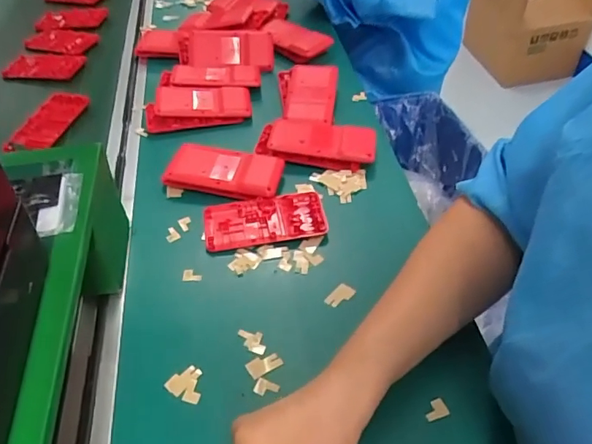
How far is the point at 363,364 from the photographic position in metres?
0.330

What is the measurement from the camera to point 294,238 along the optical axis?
0.489 m

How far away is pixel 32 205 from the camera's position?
36.9 centimetres

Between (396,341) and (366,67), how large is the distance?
29.25 inches

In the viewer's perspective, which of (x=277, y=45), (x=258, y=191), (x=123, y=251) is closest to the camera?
(x=123, y=251)

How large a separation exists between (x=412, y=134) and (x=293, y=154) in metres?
0.450

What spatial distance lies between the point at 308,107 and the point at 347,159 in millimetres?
103

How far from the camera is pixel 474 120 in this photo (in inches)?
77.10

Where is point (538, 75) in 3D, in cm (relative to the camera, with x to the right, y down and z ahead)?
(87.3, -53.0, 185.9)

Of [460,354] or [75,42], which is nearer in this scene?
[460,354]

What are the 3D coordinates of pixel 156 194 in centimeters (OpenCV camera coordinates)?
(-15.5, -3.1, 54.3)

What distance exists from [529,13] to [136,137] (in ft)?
5.202

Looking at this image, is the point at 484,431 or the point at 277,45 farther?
the point at 277,45

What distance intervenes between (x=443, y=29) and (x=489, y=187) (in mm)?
667

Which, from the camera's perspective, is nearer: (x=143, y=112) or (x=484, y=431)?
(x=484, y=431)

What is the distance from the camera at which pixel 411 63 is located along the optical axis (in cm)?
96.4

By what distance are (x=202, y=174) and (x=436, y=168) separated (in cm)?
53.5

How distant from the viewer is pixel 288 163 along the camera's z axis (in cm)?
56.4

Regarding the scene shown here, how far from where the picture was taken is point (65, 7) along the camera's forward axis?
880mm

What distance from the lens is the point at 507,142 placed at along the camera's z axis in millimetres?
379

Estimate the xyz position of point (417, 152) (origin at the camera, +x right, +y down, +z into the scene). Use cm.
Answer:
(22.5, -12.9, 94.5)

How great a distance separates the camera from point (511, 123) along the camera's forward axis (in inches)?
78.48

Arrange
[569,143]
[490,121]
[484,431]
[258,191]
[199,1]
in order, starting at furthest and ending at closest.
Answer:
1. [490,121]
2. [199,1]
3. [258,191]
4. [484,431]
5. [569,143]
